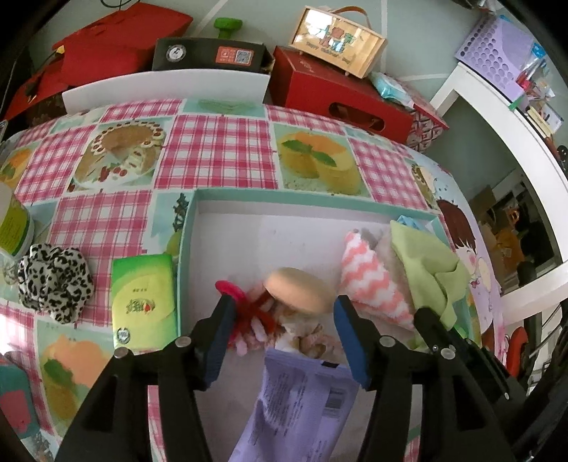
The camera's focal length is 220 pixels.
Q1. For the light green cloth at x=426, y=263 and the purple packet at x=302, y=405, whose distance to the camera is larger? Tell me briefly.
A1. The light green cloth is further away.

Q2. What's the distance from my viewpoint to the pink zigzag cloth at x=369, y=284? Tell me briefly.
A2. 6.0 inches.

Q3. Which of these two is further from the camera: the teal-rimmed white tray at x=249, y=194, the green packet at x=144, y=295? Tell me briefly.
A3. I'd go with the teal-rimmed white tray.

Q4. Using depth, how far is the teal-rimmed white tray at x=249, y=194 from the tan egg-shaped sponge at x=300, y=291? Tell me briefly.
A4. I get 3.5 inches.

